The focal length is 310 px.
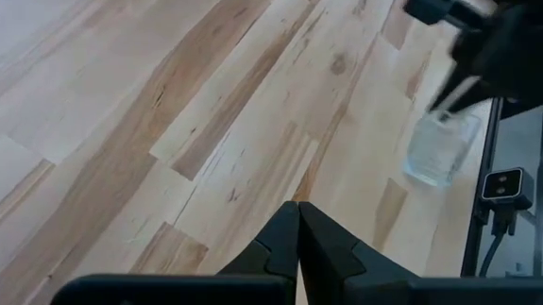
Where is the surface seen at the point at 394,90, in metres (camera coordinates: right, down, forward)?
(0.162, -0.082, 0.404)

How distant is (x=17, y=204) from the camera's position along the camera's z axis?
0.699ft

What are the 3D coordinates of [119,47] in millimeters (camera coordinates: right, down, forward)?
(-137, -95, 278)

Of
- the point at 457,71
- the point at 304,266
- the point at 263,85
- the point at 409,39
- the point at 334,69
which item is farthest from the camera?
the point at 409,39

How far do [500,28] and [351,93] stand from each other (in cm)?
16.5

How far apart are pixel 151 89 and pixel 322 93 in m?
0.18

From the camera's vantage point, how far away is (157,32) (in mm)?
298

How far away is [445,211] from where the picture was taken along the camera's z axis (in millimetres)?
373

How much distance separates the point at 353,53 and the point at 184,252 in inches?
12.28

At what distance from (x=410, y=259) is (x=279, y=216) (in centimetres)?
30.0

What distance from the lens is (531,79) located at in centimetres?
20.8

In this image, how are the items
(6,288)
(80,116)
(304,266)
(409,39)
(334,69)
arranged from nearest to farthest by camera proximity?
(304,266)
(6,288)
(80,116)
(334,69)
(409,39)

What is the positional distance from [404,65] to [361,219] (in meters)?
0.24

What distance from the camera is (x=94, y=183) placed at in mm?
236

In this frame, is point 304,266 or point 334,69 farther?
point 334,69

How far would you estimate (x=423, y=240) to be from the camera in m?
0.35

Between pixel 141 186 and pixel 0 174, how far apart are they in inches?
3.66

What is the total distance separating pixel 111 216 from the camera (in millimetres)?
234

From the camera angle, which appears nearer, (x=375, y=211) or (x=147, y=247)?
(x=147, y=247)

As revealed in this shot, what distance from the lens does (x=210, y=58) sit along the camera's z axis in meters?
0.31

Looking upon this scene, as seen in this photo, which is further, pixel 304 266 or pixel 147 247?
pixel 147 247

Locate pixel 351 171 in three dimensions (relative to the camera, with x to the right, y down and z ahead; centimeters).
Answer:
(8.8, 2.1, 33.6)

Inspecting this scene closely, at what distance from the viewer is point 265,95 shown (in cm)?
32.3
